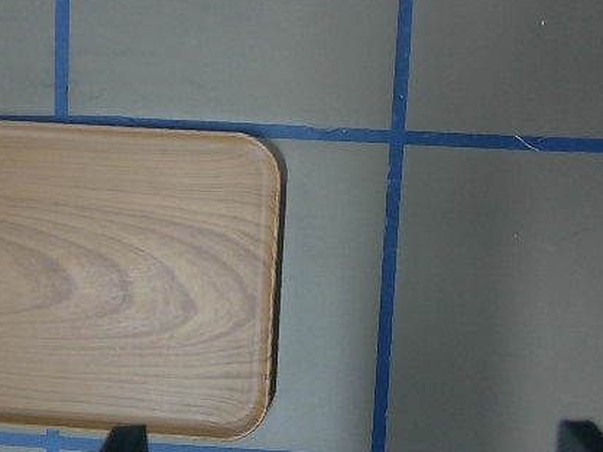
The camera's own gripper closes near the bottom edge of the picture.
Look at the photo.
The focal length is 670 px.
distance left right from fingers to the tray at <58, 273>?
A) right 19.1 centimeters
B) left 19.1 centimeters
B
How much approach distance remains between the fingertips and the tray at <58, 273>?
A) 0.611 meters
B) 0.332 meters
B
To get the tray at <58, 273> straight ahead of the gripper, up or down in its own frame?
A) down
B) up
A
